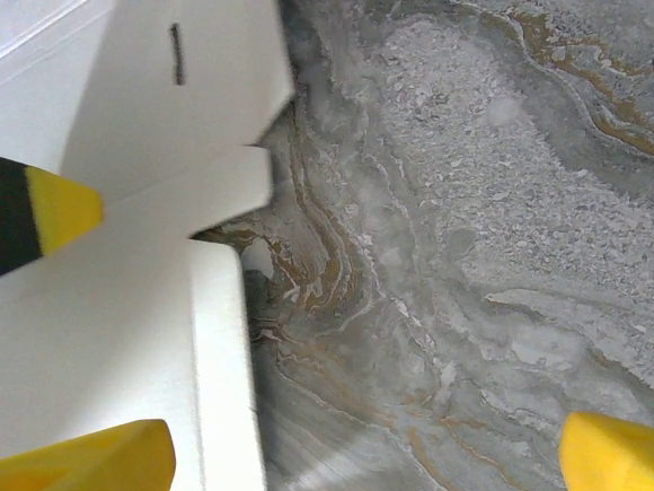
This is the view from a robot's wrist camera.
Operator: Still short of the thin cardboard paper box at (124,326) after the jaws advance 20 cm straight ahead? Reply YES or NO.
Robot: NO.
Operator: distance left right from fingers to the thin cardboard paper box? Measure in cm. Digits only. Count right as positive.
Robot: -13.3
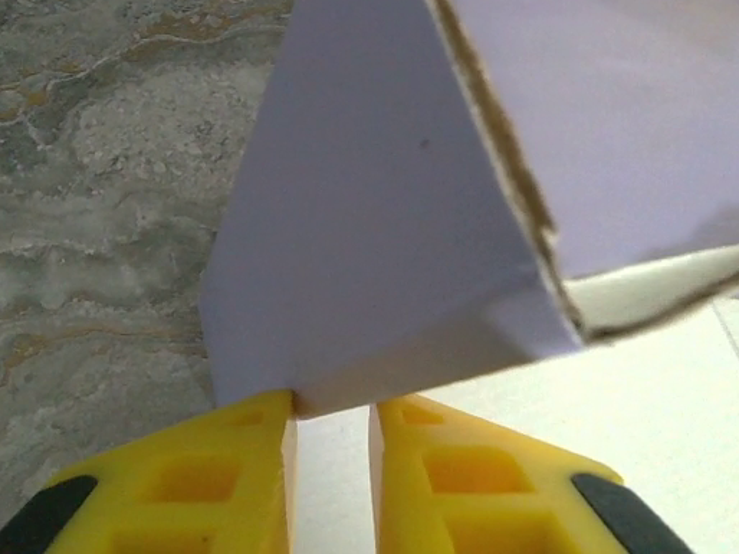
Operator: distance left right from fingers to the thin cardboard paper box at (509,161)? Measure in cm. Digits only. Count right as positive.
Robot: +1.3
